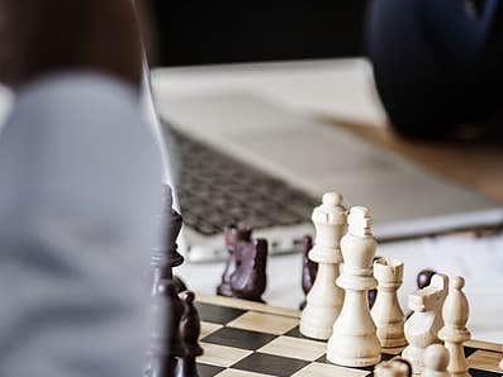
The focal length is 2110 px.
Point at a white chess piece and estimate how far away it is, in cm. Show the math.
Position in the image: (356, 301)
Endpoints: (352, 366), (360, 208)
Size in the image = √((360 − 352)² + (366 − 208)²) = 158 px
Physical size ≈ 8.2 cm
Depth = focal length × physical size / size in the image = 2110 × 8.2 / 158 = 109.5 cm
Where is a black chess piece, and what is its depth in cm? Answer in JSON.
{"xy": [165, 371], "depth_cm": 100.1}
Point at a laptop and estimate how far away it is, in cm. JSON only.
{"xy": [226, 144], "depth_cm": 152.5}
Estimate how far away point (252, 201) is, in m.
1.372
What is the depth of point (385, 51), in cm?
159.2
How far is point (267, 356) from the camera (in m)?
1.101
